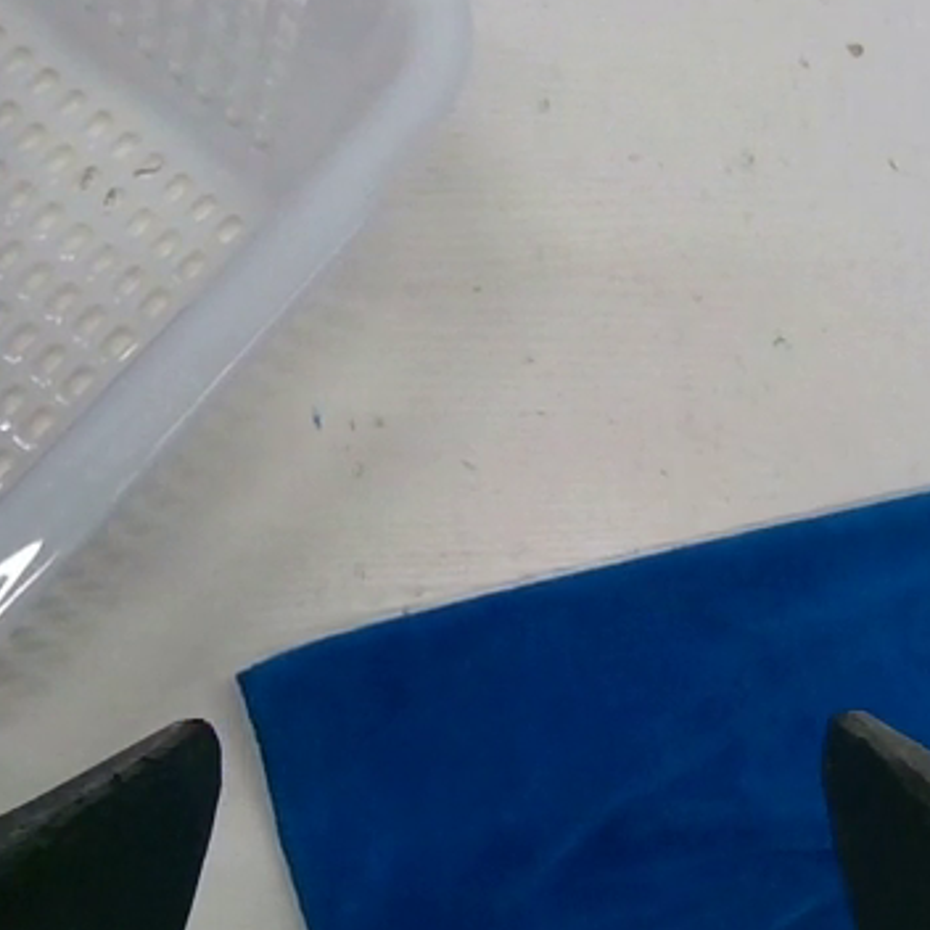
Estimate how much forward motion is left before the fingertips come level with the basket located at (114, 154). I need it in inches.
About 8.2 in
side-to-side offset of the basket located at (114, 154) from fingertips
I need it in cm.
Left by 12.7 cm
